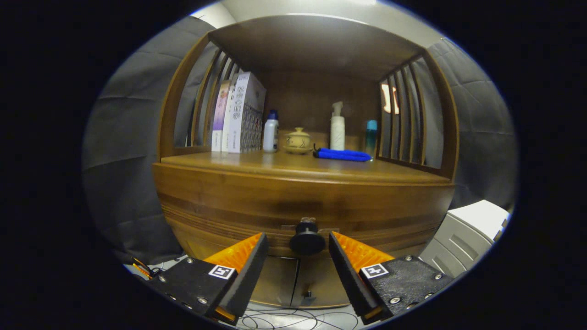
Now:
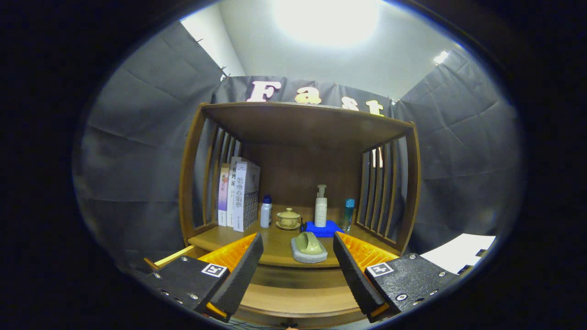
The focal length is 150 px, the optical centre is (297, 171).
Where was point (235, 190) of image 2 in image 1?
[233, 102]
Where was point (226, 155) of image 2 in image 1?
[228, 74]
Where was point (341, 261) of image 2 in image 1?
on the gripper
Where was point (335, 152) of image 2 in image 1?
[349, 80]
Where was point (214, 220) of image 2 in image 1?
[206, 144]
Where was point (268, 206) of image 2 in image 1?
[274, 122]
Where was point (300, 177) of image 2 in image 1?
[312, 101]
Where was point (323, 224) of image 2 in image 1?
[341, 148]
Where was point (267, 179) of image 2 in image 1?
[274, 105]
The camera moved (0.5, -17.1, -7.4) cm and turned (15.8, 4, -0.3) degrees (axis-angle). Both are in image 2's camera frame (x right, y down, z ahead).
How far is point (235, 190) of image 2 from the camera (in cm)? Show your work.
Match in image 1: (233, 102)
Lens distortion: too large to triangulate
Depth ~ 41.5 cm
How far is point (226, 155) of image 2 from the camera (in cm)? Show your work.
Match in image 1: (228, 74)
Lens distortion: too large to triangulate
Depth ~ 47.2 cm
